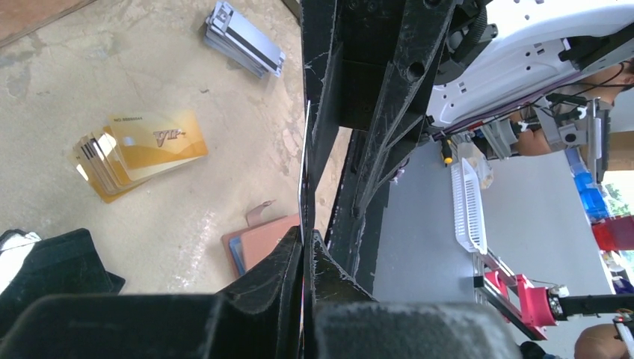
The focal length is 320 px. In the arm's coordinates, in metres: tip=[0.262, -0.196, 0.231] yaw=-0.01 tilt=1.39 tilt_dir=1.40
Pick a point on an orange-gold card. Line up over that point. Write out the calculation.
Orange-gold card: at (159, 138)
Going straight down, the gripper lands at: (146, 290)
Offset right in the picture ≈ -0.031 m, after correcting for the viewing angle (in raw pixels, the point is right of the landing spot)
Offset up in the picture ≈ 0.136 m
Picture right, in the arm's axes = (cos(yaw), sin(yaw)) = (cos(-0.01), sin(-0.01)) = (1.000, -0.010)
Picture up, in the arm's axes = (-sin(yaw), cos(yaw)) = (0.010, 1.000)
Move = offset right * picture right + offset up * picture up = -0.031 * (1.000, -0.010) + 0.136 * (0.010, 1.000) = (-0.030, 0.136) m
Target = tip + move = (0.262, -0.196) + (-0.030, 0.136) = (0.232, -0.060) m
Length of the move = sqrt((-0.030)^2 + 0.136^2) = 0.139 m
Lined up before moving (within 0.02 m)? 0.139 >= 0.02, so no
